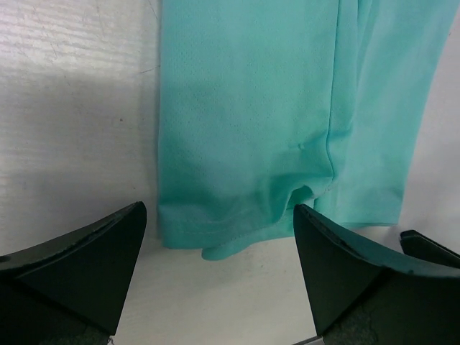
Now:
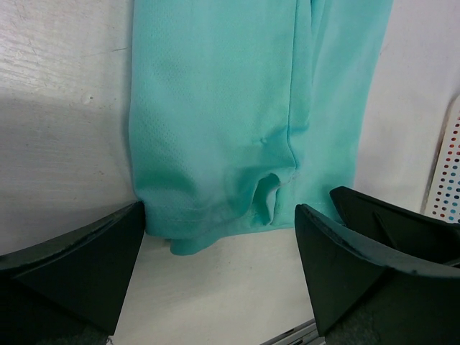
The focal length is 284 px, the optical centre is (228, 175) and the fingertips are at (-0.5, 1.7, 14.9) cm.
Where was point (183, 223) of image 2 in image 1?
[204, 234]
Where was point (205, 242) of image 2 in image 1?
[235, 248]
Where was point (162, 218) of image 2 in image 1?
[184, 232]
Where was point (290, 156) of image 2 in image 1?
[328, 164]
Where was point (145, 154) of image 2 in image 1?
[170, 172]
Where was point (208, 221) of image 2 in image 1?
[234, 230]
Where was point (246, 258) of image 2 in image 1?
[280, 262]
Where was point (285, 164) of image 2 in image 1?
[322, 174]
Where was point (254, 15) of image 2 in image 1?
[289, 17]
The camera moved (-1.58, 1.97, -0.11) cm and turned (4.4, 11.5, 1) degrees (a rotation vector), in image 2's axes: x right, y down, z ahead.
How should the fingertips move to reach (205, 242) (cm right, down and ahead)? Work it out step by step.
Same point in image 1: (235, 248)
Lens distortion: small
With the camera's turn undone = (235, 248) rotated by (-4.4, -11.5, -1) degrees = (178, 274)
Disparity in y = 274 - 242 = 32 px
Pixels from centre = 274 - 175 = 99 px
Depth = (focal length * move down - pixels from centre * move ahead) / disparity = (284 * 1.97 - 99 * (-0.11)) / 32 = (559.48 - (-10.89)) / 32 = 570.37 / 32 = 17.8 cm
Right of the camera = (x - centre x) * depth / focal length = (205 - 228) * 17.8 / 284 = -1.4 cm
Down from the camera = (y - centre y) * depth / focal length = (242 - 175) * 17.8 / 284 = 4.2 cm
From the fingertips = (right, down, depth) - fingertips = (-1.4, 4.2, 17.8) - (-0.5, 1.7, 14.9) = (-0.9, 2.5, 2.9) cm
Between the fingers? no
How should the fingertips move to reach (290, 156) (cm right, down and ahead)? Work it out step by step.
Same point in image 1: (328, 164)
Lens distortion: small
With the camera's turn undone = (328, 164) rotated by (-4.4, -11.5, -1) degrees = (267, 185)
Disparity in y = 185 - 156 = 29 px
Pixels from centre = 185 - 175 = 10 px
Depth = (focal length * move down - pixels from centre * move ahead) / disparity = (284 * 1.97 - 10 * (-0.11)) / 29 = (559.48 - (-1.1)) / 29 = 560.58 / 29 = 19.3 cm
Right of the camera = (x - centre x) * depth / focal length = (290 - 228) * 19.3 / 284 = 4.2 cm
Down from the camera = (y - centre y) * depth / focal length = (156 - 175) * 19.3 / 284 = -1.3 cm
From the fingertips = (right, down, depth) - fingertips = (4.2, -1.3, 19.3) - (-0.5, 1.7, 14.9) = (4.7, -3.0, 4.4) cm
Between the fingers? no
